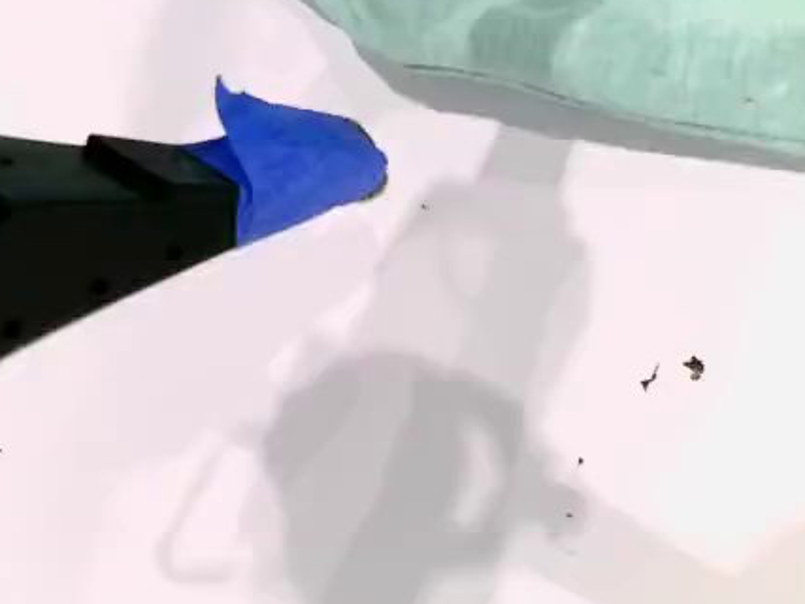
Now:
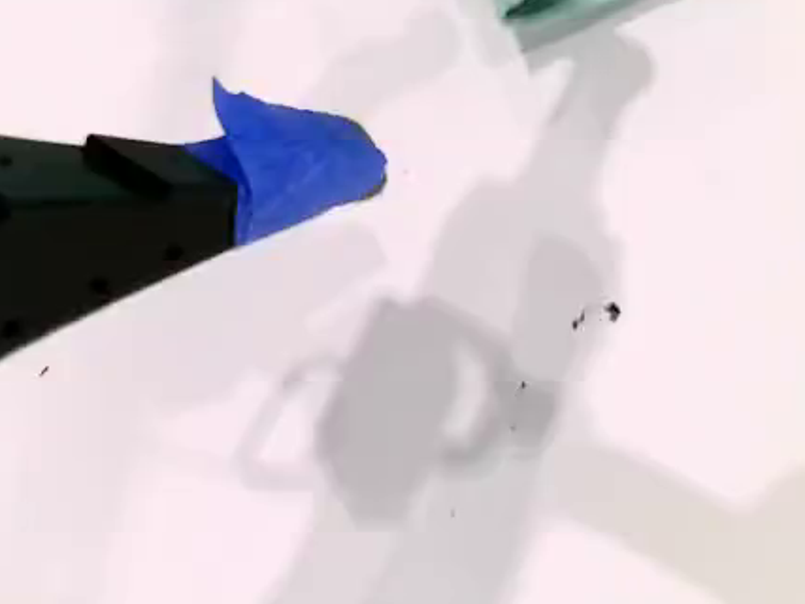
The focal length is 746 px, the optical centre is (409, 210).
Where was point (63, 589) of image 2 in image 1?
out of view
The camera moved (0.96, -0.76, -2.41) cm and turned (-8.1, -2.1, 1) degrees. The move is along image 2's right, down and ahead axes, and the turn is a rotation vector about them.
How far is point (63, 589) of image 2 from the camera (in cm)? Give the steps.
In image 1: out of view, so can't triangulate
Estimated depth ~ 21.5 cm
